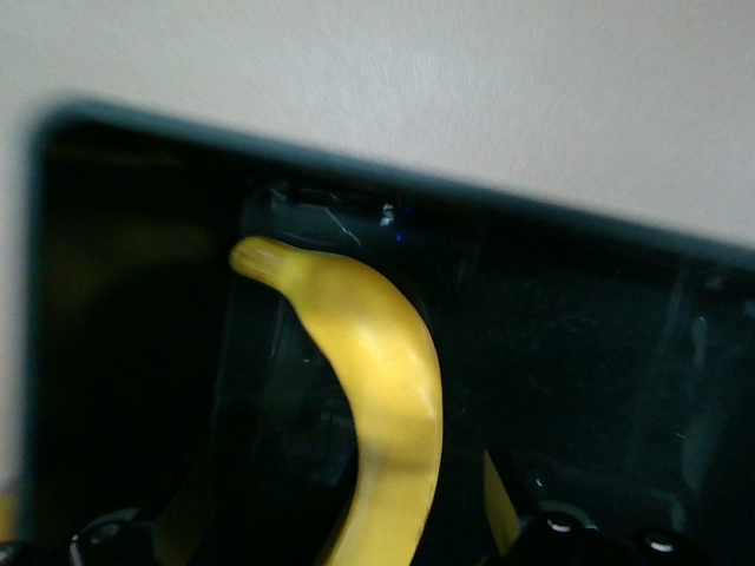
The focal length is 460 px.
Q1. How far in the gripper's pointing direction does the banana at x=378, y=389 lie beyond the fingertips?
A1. 5 millimetres.

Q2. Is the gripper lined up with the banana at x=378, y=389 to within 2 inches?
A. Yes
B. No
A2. A.

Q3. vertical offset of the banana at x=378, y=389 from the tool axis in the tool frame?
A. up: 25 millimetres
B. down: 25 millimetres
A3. A.

